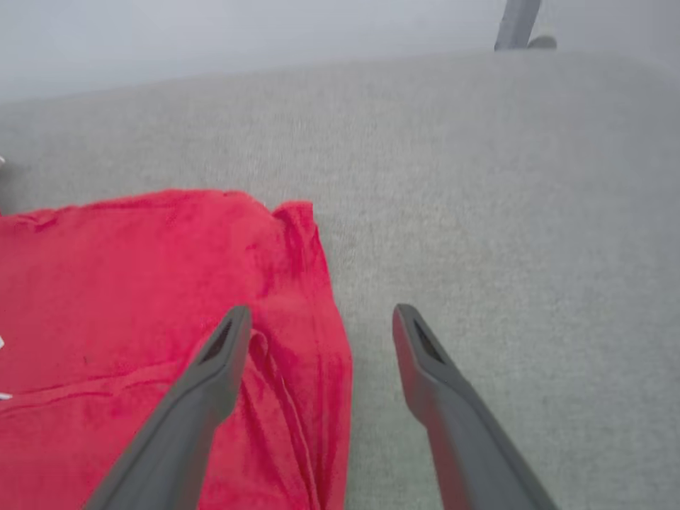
the depth at the spot at pixel (275, 467)? Around 15.4 centimeters.
Is the spot at pixel (52, 57) further away from the camera than the spot at pixel (229, 278)? Return a boolean. True
Taking the spot at pixel (25, 417) as the closer one, how much farther is the spot at pixel (574, 214)? Around 5.7 centimeters.
the spot at pixel (665, 493) or the spot at pixel (205, 407) nearer to camera The spot at pixel (205, 407).
